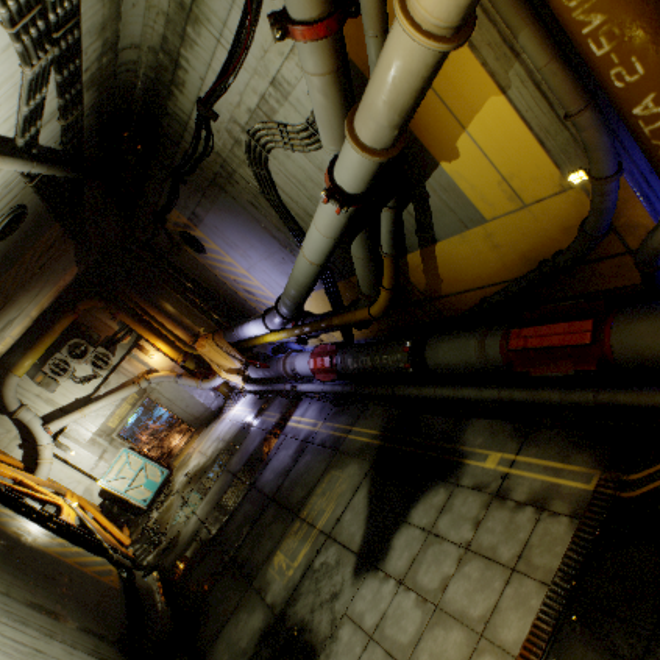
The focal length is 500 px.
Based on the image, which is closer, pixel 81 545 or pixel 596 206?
pixel 596 206

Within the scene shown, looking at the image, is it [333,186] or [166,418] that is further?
[166,418]

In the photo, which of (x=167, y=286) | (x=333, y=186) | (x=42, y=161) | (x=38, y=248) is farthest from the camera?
(x=167, y=286)

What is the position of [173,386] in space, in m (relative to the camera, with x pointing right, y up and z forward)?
(-6.19, -2.33, 20.02)

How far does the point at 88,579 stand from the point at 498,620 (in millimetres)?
9798

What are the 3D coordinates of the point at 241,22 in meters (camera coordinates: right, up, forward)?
(-1.07, 3.71, 6.58)

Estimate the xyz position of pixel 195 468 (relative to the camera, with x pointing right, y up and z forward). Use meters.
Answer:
(-4.67, -4.92, 17.24)

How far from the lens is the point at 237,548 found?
1052 cm

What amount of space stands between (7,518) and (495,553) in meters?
11.3

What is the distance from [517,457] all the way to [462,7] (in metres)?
4.82

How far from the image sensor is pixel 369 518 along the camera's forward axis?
7.65 metres

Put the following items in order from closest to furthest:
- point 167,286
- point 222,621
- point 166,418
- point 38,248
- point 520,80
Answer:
point 520,80 → point 222,621 → point 38,248 → point 167,286 → point 166,418

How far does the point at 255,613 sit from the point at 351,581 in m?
2.44

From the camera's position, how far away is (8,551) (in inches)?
386

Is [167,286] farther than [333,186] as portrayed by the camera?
Yes

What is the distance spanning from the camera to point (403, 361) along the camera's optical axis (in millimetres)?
9064

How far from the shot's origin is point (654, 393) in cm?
491

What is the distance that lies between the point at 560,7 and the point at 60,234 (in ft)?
39.6

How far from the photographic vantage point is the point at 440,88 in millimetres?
5673

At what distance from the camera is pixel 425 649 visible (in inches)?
204

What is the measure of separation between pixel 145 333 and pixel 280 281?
351 inches

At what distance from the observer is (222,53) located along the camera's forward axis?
291 inches

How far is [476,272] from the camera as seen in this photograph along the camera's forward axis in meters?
7.82
